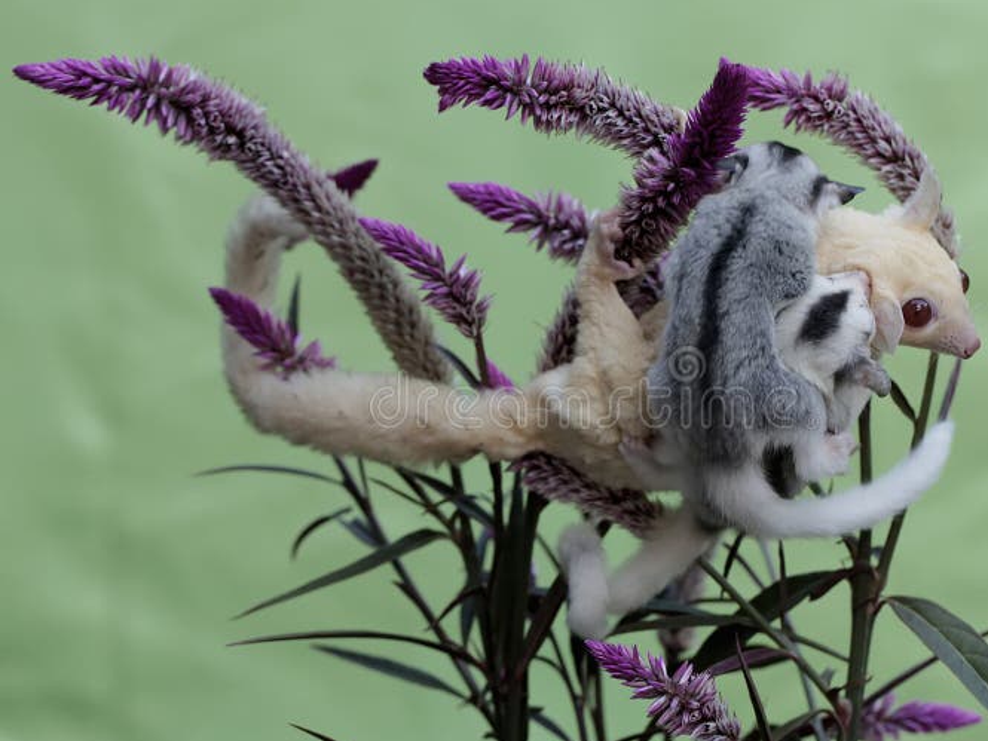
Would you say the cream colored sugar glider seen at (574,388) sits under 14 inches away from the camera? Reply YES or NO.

NO.

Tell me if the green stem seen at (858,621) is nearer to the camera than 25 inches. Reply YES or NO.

YES.

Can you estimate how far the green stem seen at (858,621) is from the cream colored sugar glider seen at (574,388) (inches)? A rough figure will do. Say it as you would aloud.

Four inches.

